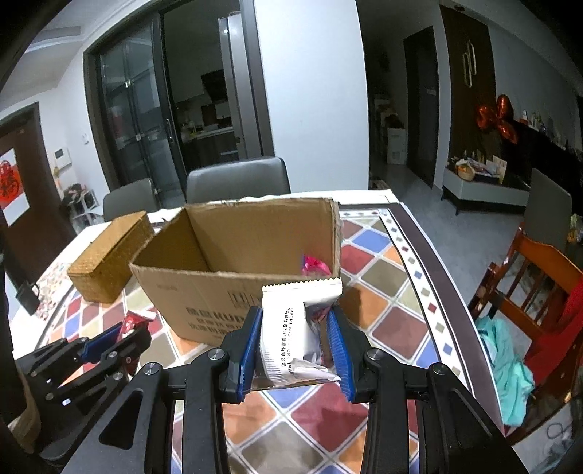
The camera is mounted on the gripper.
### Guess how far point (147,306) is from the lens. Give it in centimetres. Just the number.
35.8

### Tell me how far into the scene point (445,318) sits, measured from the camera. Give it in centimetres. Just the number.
27.3

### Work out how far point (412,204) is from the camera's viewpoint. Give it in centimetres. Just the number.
204.4

